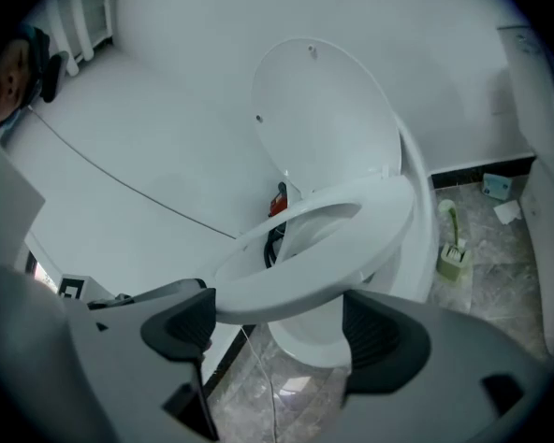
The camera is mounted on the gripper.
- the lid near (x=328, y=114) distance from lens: 25.7 cm
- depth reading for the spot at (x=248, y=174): 91.6 cm
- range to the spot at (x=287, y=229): 46.9 cm
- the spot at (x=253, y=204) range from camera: 92.0 cm
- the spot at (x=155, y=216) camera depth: 61.8 cm
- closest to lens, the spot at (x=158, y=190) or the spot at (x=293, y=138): the spot at (x=293, y=138)
